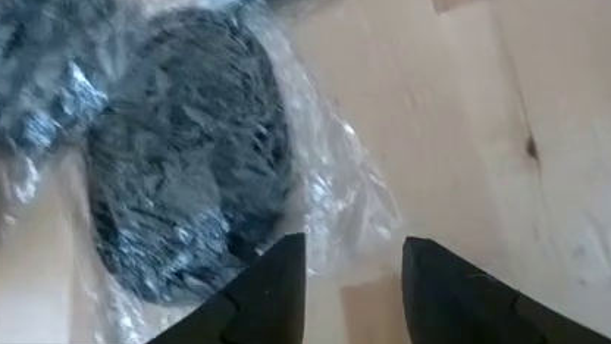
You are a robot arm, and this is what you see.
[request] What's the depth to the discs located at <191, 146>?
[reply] 139 mm
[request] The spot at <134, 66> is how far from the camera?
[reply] 154 mm
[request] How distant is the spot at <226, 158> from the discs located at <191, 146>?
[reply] 12 mm
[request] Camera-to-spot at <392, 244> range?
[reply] 125 mm
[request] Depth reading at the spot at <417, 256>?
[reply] 92 mm
